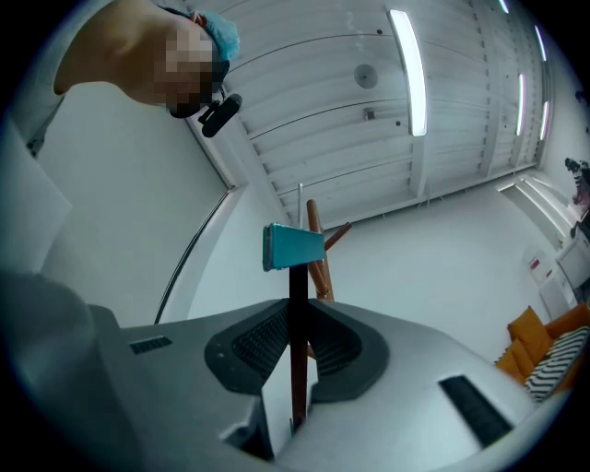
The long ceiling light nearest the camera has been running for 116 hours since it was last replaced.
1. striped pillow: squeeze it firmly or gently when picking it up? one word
Gently
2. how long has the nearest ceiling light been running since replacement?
116 hours
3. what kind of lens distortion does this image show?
strong fisheye distortion
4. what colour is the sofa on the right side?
orange
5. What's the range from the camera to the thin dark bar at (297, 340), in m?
Around 0.10 m
